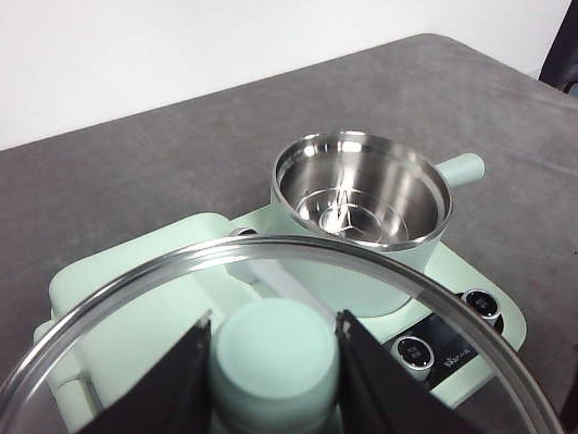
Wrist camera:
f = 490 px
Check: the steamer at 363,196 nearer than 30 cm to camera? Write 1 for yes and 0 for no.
0
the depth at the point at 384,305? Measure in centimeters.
~42.0 cm
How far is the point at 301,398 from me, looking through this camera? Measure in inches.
~3.9 in
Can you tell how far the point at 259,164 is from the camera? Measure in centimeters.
~66.9 cm
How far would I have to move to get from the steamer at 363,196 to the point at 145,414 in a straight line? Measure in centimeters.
~42.5 cm
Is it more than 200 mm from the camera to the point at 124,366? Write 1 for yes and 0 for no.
1
